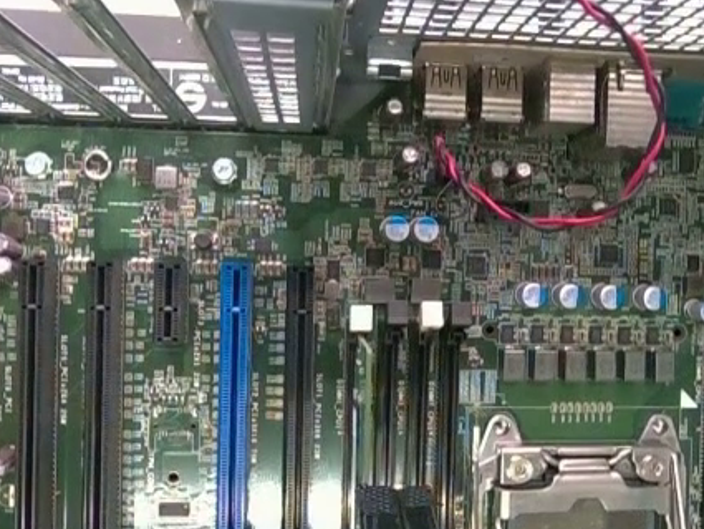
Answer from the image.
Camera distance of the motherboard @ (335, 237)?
~21.5 centimeters
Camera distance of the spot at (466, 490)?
~21.6 centimeters
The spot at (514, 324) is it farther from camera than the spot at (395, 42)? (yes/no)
yes
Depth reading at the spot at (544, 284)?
~21.9 centimeters
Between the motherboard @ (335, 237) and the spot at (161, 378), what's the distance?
~7.2 centimeters
